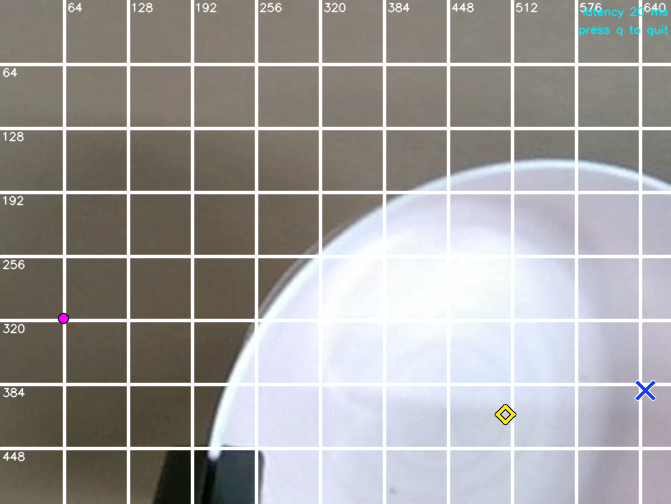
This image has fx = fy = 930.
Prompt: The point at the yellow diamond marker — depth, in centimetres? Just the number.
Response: 21.6

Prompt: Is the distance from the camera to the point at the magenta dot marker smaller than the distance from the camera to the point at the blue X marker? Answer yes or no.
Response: no

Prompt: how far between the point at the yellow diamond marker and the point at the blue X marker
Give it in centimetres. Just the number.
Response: 3.1

